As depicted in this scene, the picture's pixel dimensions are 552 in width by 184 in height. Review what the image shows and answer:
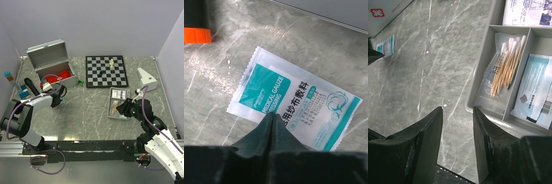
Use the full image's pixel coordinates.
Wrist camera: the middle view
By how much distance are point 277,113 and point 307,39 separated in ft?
0.21

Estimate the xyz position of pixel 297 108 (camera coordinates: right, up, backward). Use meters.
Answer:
(0.019, -0.014, -0.152)

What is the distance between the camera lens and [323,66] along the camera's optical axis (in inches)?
5.70

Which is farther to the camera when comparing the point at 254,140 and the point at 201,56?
the point at 201,56

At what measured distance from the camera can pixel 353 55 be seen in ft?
0.47

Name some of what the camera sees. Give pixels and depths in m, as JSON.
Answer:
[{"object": "gauze sachet", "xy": [292, 104], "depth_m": 0.151}]

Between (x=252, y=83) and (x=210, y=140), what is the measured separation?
0.06m

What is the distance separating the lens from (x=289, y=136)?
0.09 meters

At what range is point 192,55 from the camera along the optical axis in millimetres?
141

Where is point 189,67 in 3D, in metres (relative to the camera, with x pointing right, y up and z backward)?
(-0.069, 0.019, -0.143)

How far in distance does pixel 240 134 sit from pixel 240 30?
0.09 m

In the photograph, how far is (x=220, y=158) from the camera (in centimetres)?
3.4

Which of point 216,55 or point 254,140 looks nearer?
point 254,140

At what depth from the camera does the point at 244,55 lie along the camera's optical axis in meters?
0.14

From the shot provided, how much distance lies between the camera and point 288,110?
15.2cm

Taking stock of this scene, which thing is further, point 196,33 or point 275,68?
point 275,68

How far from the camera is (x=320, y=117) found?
0.15 m

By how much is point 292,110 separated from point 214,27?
9.1 centimetres
